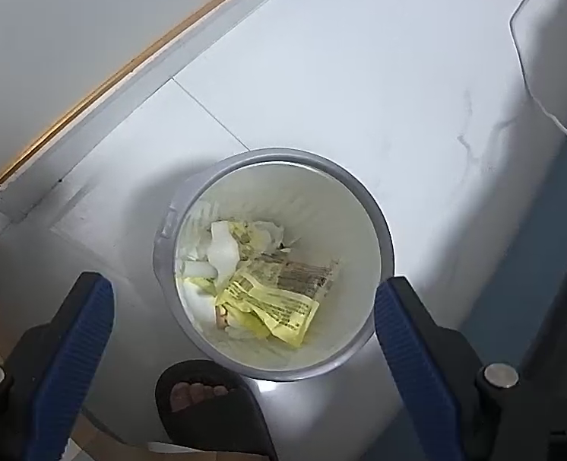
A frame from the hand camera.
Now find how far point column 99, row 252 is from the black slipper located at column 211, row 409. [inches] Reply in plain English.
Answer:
I get 9.3 inches.
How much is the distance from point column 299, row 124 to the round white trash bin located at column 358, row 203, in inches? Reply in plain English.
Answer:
roughly 10.8 inches
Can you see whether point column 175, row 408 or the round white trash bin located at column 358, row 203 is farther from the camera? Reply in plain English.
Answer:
It would be point column 175, row 408.
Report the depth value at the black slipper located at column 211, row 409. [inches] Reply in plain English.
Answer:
The black slipper located at column 211, row 409 sits about 19.8 inches away.
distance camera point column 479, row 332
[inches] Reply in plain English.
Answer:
22.9 inches, roughly.
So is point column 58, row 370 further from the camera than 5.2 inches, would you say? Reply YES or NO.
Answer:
NO
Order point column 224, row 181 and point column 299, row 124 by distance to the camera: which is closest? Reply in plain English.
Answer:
The nearer one is point column 224, row 181.
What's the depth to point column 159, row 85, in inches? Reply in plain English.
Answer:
About 23.5 inches.
